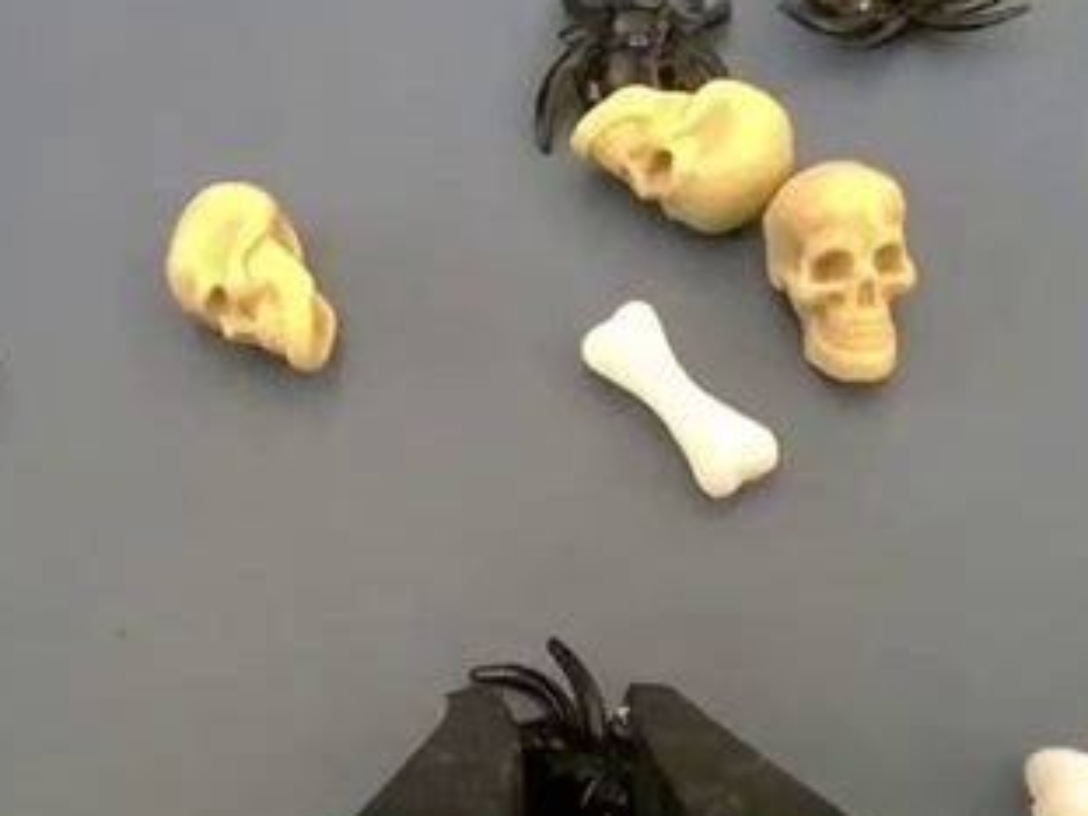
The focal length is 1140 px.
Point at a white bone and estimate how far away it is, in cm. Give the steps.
Location: (680, 400)
Opposite edges: (606, 319), (755, 482)
Size in pixels = sqrt((755 - 606)**2 + (482 - 319)**2) = 221 px
True size ~ 2.5 cm
Distance = focal length * true size / size in pixels = 1140 * 2.5 / 221 = 12.9 cm
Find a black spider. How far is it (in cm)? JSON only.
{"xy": [564, 754], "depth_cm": 11.2}
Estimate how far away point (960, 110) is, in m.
0.14
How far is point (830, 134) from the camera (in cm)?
14.1
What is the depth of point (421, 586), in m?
0.12
